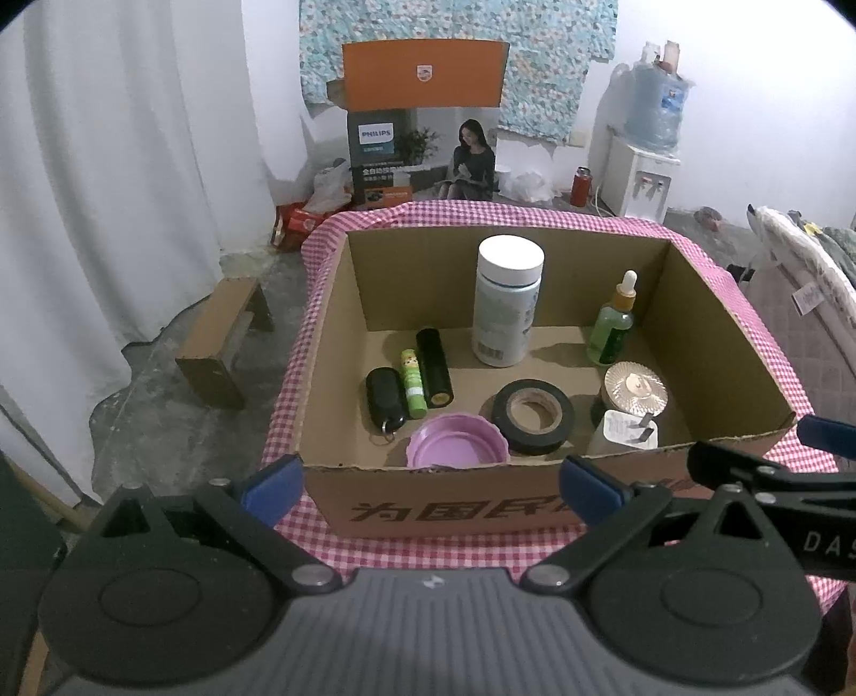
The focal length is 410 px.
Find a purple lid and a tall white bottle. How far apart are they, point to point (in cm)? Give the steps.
Purple lid: at (456, 445), depth ≈ 30.2 cm
Tall white bottle: at (507, 303), depth ≈ 30.3 cm
Gap across the image ≈ 11.3 cm
Depth gap = 30.3 − 30.2 = 0.1 cm
Straight-line distance = √(gap across the image² + depth gap²) = √(11.3² + 0.1²) = 11.3 cm
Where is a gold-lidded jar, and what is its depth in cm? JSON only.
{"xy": [635, 387], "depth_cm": 29.5}
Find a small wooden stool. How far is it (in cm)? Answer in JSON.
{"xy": [225, 343], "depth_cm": 89.4}
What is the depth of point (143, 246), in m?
0.953
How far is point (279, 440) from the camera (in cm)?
32.2
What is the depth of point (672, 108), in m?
1.220
